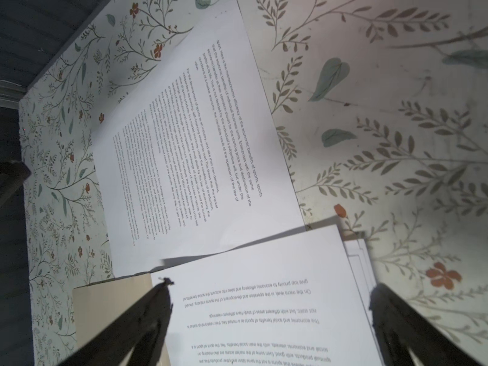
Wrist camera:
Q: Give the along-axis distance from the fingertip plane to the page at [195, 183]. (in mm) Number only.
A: 125
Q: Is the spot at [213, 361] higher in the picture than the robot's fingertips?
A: no
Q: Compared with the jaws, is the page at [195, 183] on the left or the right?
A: left
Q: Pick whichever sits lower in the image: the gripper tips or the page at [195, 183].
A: the gripper tips
